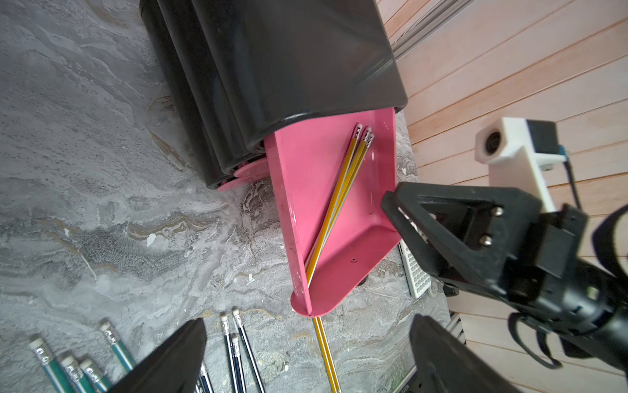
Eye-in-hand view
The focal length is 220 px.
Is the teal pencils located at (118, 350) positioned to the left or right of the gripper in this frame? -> left
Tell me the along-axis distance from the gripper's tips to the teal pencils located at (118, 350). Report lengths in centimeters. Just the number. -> 5.6
